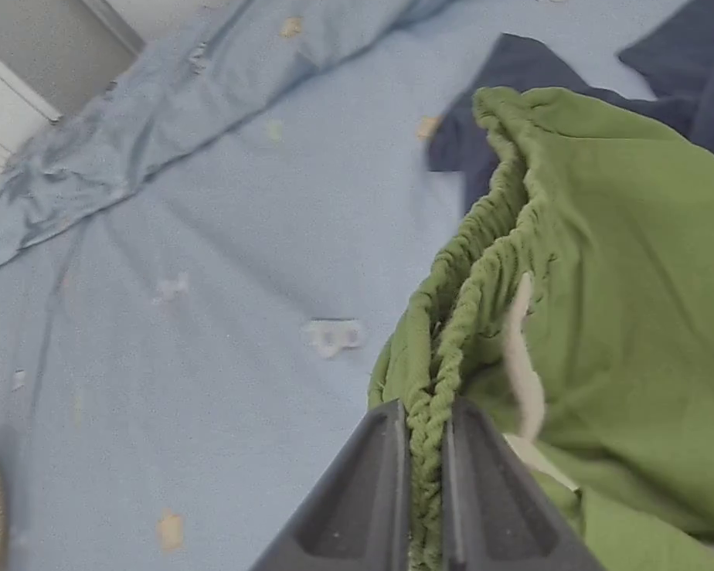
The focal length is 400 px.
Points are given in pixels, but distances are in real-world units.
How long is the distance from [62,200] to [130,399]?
1.626 feet

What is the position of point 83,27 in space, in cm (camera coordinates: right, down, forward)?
(-106.0, -88.2, 114.4)

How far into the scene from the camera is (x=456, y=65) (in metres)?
0.356

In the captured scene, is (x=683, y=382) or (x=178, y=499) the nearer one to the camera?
(x=683, y=382)

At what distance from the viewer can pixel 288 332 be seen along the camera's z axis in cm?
33.6

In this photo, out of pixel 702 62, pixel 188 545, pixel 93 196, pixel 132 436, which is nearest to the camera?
pixel 702 62

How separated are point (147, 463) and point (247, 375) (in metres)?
0.146

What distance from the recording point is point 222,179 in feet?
1.552

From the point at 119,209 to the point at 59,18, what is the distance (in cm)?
113.6

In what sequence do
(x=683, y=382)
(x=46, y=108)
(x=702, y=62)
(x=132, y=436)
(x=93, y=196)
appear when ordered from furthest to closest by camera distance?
(x=46, y=108) > (x=93, y=196) > (x=132, y=436) > (x=702, y=62) > (x=683, y=382)

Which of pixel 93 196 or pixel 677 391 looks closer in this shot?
pixel 677 391

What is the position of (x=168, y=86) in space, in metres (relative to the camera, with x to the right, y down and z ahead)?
(-0.306, -0.295, 0.553)

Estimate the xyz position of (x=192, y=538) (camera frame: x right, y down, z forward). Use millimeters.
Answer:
(-139, 214, 308)

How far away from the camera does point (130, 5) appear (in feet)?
3.950

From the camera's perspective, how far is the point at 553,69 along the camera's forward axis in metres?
0.284

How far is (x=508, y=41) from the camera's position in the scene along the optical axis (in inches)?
12.88

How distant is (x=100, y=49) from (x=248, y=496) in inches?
64.44

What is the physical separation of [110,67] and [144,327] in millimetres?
1366

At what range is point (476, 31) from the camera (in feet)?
1.187

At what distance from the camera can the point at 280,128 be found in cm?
45.9

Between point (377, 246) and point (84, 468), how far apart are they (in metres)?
0.414

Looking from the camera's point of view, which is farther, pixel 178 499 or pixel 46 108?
pixel 46 108

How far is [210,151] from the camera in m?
0.519
